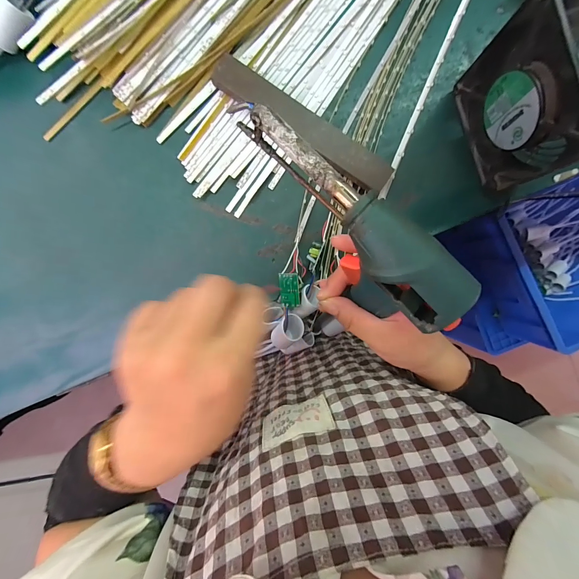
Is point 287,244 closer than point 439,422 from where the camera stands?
No

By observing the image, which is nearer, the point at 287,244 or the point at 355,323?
the point at 355,323

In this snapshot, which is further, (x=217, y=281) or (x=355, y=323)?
(x=355, y=323)

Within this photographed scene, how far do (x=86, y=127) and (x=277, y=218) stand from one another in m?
0.23

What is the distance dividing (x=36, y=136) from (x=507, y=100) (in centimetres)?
46.6

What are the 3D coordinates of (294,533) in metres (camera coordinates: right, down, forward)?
(0.003, 0.145, 0.174)

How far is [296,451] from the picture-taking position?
0.711 ft

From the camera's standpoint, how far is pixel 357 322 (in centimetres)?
22.8

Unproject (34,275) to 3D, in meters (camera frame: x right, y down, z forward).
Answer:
(-0.289, -0.016, 0.331)

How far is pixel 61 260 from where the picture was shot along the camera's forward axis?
1.080 ft

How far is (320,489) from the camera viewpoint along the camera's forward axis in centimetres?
19.1

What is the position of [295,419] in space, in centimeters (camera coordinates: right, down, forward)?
(0.5, 10.7, 24.1)

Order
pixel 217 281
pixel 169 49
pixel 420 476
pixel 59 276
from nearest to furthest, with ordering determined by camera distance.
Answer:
pixel 217 281 → pixel 420 476 → pixel 169 49 → pixel 59 276

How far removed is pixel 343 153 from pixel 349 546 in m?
0.31

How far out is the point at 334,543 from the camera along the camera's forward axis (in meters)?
0.17

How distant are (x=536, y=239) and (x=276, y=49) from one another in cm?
72.6

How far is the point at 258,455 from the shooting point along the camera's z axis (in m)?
0.23

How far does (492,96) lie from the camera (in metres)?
0.26

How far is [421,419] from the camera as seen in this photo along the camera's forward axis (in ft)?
0.72

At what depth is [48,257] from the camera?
0.33 metres

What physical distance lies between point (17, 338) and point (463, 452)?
0.44 metres

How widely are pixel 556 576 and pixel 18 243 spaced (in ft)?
1.66

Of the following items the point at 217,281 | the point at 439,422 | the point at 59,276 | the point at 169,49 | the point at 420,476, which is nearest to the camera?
the point at 217,281
